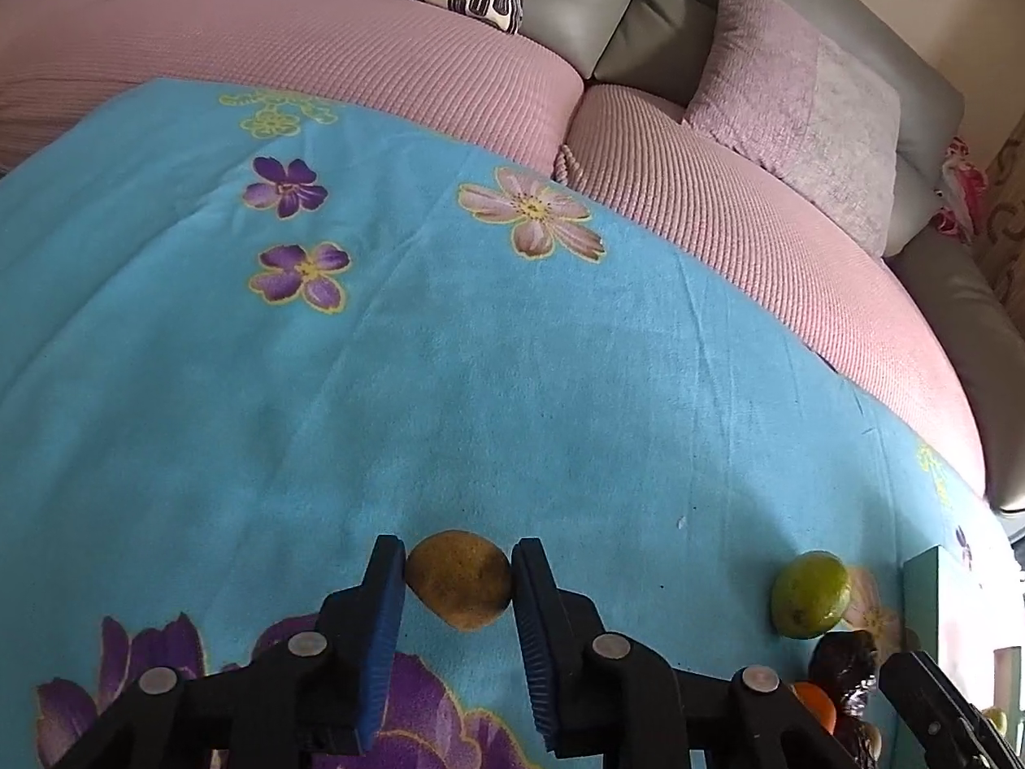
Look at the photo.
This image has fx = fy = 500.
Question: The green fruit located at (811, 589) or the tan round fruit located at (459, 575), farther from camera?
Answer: green fruit

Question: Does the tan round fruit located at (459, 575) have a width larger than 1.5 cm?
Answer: Yes

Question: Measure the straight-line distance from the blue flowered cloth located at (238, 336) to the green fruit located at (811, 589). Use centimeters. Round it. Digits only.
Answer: 25

